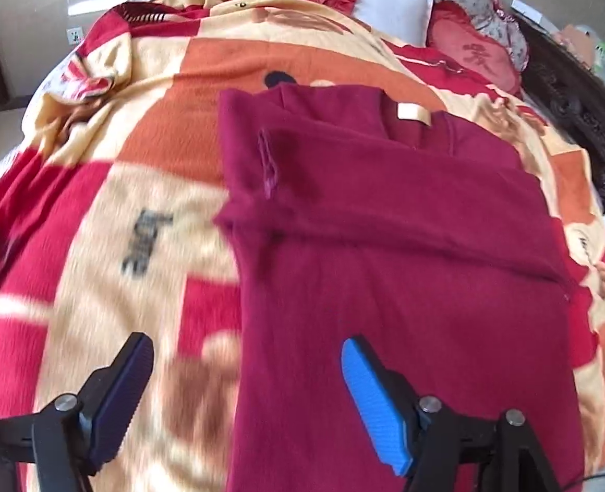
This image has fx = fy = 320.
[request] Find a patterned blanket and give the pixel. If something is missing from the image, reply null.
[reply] x=134, y=190
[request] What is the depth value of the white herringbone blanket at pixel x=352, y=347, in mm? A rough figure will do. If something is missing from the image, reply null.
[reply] null
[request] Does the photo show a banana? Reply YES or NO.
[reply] NO.
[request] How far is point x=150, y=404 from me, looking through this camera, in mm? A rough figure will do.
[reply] The depth of point x=150, y=404 is 147 mm.
